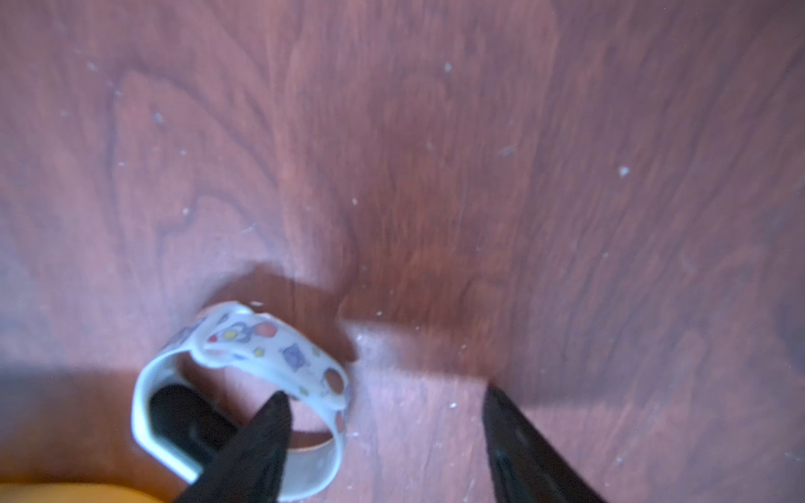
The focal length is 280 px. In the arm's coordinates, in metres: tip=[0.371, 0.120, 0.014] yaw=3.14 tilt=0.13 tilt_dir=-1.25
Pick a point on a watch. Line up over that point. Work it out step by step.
Watch: at (278, 353)
Spot straight below the gripper: (391, 398)
Gap right in the picture ≈ -0.031 m
Gap up in the picture ≈ 0.028 m
Picture right, in the arm's axes = (cos(yaw), sin(yaw)) = (cos(3.14), sin(3.14)) = (-1.000, 0.002)
Picture up, in the arm's axes = (-sin(yaw), cos(yaw)) = (-0.002, -1.000)
Move = gap right * picture right + gap up * picture up = -0.031 * (-1.000, 0.002) + 0.028 * (-0.002, -1.000) = (0.031, -0.028) m
Target = tip + move = (0.371, 0.120) + (0.031, -0.028) = (0.402, 0.092) m
Length of the move = sqrt(0.031^2 + (-0.028)^2) = 0.042 m
Already lined up (within 0.02 m)? 0.042 >= 0.02, so no
